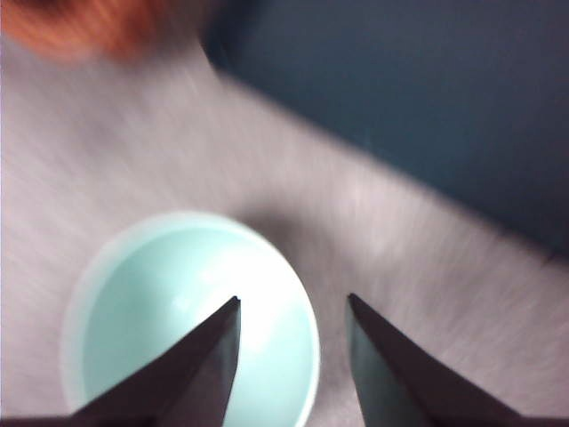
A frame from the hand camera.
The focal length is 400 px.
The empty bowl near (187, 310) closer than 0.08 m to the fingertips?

no

